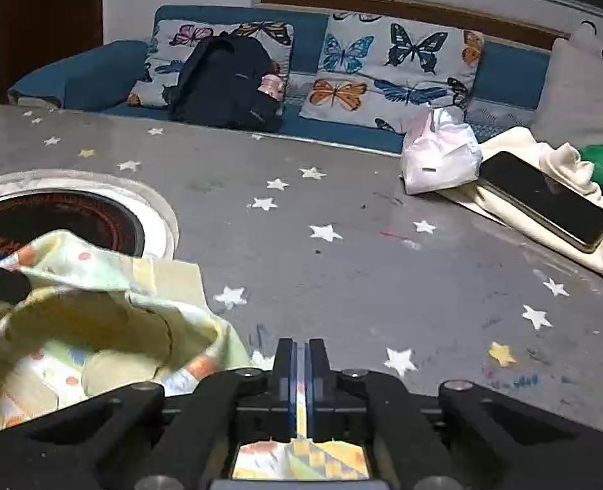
Tell me how far into the scene the surface at column 0, row 380 sits, measured from the camera. (Unit: centimeters) Just the number. Answer: 23.6
Looking at this photo, what's the depth of the garment located at column 55, row 341? (Unit: centimeters) Just the number. Answer: 25.6
300 cm: is the backpack located at column 229, row 89 farther than that from the camera? Answer: No
What depth would a depth sensor at the camera report for the dark phone located at column 545, row 199? (Unit: centimeters) Just the number. Answer: 46.5
How far does the surface at column 399, row 430 lie from the point of view of this shot? (Unit: centimeters) Just the number. Answer: 7.4
Figure out whether the surface at column 108, row 82 or the surface at column 0, row 402 is nearer the camera. Answer: surface at column 0, row 402
Does the surface at column 464, row 415 sit beyond the 13 cm mark from the camera? Answer: No
what is distance of the surface at column 421, row 416 to the camera
(Unit: centimeters) Just the number. Answer: 7.9
